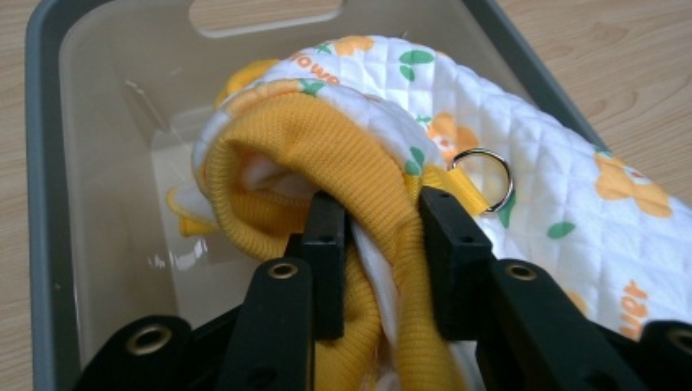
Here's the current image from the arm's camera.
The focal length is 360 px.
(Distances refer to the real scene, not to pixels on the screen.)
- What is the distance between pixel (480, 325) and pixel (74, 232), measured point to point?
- about 11.9 cm
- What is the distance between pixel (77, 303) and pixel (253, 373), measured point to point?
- about 8.2 cm
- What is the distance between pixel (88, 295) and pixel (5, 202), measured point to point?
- about 13.2 cm
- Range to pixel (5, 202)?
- about 18.5 cm
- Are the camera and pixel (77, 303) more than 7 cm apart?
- yes
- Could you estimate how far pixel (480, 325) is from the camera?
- about 7.4 cm
